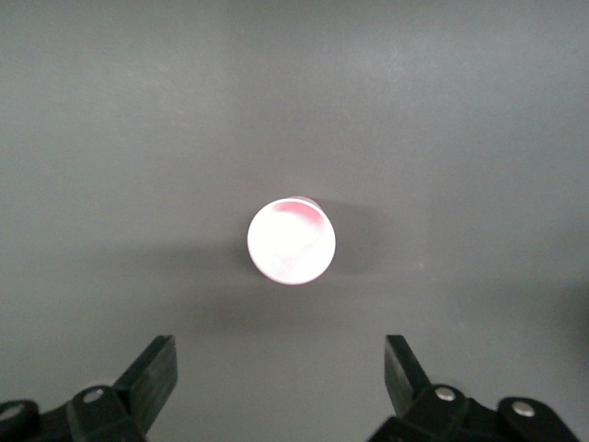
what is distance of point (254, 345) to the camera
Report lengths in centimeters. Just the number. 42.0
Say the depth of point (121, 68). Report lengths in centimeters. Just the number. 37.1
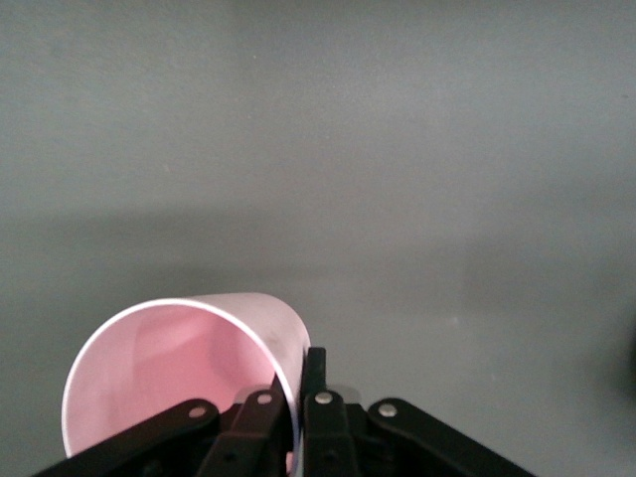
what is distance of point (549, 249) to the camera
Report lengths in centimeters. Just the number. 37.2
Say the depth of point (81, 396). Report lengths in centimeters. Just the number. 14.1
